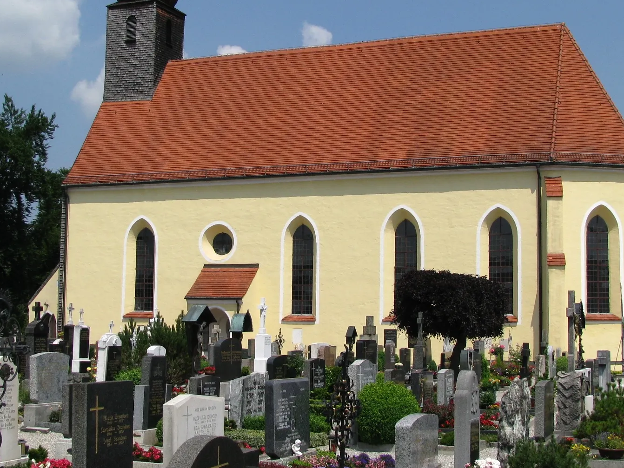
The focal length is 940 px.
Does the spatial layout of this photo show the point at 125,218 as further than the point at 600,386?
Yes

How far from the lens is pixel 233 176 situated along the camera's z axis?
27.7 meters

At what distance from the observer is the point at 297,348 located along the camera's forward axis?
26.5 m

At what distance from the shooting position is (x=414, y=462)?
9417 mm

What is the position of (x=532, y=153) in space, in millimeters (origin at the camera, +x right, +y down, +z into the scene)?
(5791, -2116, 24665)

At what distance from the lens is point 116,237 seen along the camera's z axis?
29439mm

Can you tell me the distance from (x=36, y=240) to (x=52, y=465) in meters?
33.3

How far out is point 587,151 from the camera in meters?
24.7

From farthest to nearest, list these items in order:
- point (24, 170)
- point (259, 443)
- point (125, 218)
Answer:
point (24, 170)
point (125, 218)
point (259, 443)

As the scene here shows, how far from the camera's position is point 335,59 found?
2976cm

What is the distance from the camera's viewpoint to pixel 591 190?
2481 centimetres

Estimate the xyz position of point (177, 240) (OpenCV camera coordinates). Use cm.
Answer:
(-411, 21, 2872)

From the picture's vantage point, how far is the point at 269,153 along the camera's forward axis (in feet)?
91.6

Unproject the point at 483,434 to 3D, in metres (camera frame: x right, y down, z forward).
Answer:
(2.66, 3.11, 14.71)

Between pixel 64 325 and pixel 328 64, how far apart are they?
1142cm

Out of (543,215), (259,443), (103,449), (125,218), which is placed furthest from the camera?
(125,218)

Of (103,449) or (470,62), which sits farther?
(470,62)

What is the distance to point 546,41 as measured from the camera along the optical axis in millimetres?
27124

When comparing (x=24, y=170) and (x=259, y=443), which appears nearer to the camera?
(x=259, y=443)

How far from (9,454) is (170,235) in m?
17.5

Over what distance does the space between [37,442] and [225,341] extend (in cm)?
607

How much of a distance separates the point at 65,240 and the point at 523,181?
14.7 meters

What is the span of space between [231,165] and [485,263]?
812cm
